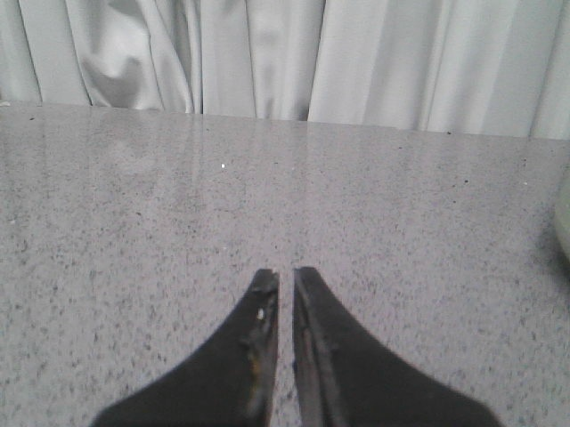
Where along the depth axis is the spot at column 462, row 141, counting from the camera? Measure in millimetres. 611 millimetres, roughly.
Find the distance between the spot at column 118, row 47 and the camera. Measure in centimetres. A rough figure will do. Somewhere near 61 centimetres.
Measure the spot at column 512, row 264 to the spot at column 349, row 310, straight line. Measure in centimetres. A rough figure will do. 14 centimetres
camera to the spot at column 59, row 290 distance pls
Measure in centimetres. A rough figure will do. The camera is 26 centimetres from the spot at column 59, row 290.
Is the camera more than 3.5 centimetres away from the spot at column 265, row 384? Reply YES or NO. YES
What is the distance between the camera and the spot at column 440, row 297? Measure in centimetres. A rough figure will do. The spot at column 440, row 297 sits about 28 centimetres away.
